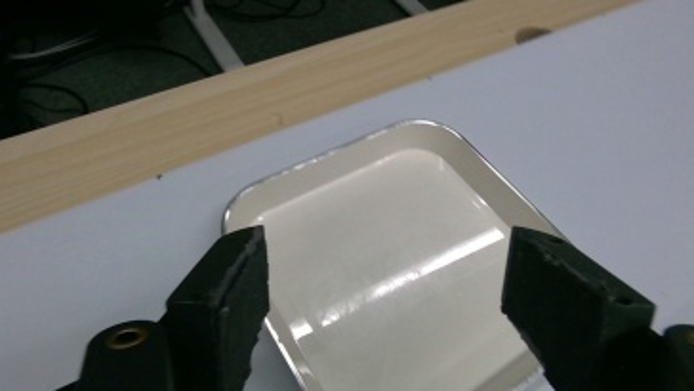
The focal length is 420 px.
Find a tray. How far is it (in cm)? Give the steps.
Position in the image: (387, 216)
Opposite edges: (283, 354), (535, 212)
Apparent span = √((535 − 283)² + (354 − 212)²) = 289 px
Physical span ≈ 16.4 cm
Distance from the camera = focal length × physical span ÷ apparent span = 420 × 16.4 ÷ 289 = 23.8 cm
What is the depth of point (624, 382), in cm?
7.1
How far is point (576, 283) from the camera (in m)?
0.077
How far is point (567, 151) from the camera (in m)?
0.287
